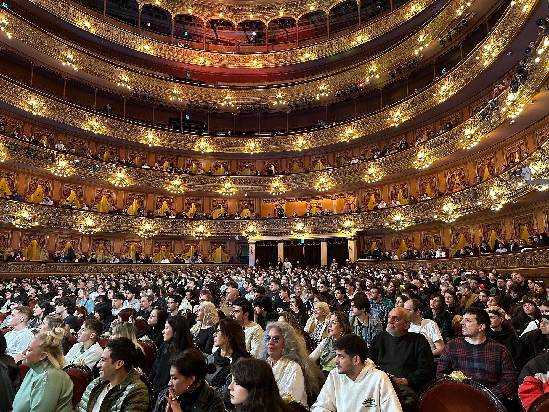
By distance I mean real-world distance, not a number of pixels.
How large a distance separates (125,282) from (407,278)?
816cm

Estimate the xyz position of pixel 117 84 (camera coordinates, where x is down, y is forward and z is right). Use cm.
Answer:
(-757, 2408, -979)

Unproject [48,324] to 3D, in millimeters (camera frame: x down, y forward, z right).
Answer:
(1382, 4511, -2635)

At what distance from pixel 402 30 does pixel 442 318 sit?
22.4 metres

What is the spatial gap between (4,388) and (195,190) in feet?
75.5

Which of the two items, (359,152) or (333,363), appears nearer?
(333,363)

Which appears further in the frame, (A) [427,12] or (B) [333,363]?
(A) [427,12]

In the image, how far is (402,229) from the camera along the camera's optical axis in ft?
74.3

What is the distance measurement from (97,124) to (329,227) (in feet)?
49.3

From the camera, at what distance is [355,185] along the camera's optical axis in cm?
2465

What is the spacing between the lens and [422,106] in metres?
19.8

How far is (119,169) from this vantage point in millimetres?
23040

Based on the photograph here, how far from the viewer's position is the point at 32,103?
19.3m

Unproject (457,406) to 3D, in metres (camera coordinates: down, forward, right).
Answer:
(1.35, 2.62, 1.23)

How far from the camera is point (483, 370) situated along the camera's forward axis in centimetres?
337

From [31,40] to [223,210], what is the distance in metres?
14.5

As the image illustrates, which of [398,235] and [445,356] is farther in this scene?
[398,235]

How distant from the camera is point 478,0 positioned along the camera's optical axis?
1658 centimetres

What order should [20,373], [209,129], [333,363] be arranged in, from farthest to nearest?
[209,129] > [333,363] > [20,373]

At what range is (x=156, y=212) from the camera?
25.3m

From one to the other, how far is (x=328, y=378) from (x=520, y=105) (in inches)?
505

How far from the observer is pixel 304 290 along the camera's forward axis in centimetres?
944

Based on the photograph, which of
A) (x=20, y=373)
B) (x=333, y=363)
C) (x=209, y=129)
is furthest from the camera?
(x=209, y=129)
